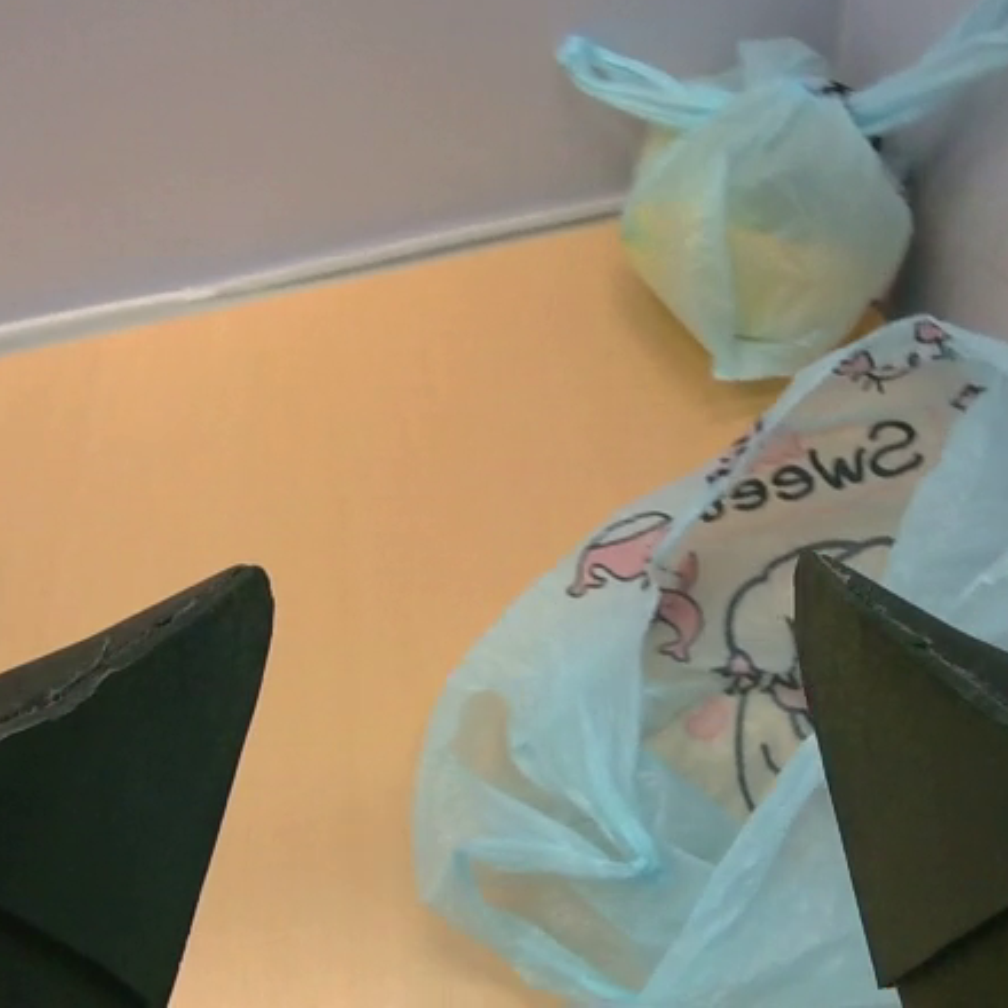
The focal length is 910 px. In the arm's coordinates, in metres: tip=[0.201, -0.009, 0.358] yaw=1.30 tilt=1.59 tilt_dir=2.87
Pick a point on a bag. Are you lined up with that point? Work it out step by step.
Bag: pixel (626, 823)
Where the gripper would land if lowered straight down: (653, 966)
Offset right in the image ~ -0.005 m
Offset up in the image ~ 0.045 m
Image right, in the arm's axes = (cos(yaw), sin(yaw)) = (cos(1.30), sin(1.30)) = (0.267, 0.964)
Image up, in the arm's axes = (-sin(yaw), cos(yaw)) = (-0.964, 0.267)
Move = offset right * image right + offset up * image up = -0.005 * (0.267, 0.964) + 0.045 * (-0.964, 0.267) = (-0.045, 0.007) m
New position = tip + move = (0.201, -0.009) + (-0.045, 0.007) = (0.156, -0.002) m
Distance to move = sqrt((-0.045)**2 + 0.007**2) = 0.046 m
Lined up (within 0.02 m)? 0.046 >= 0.02, so no
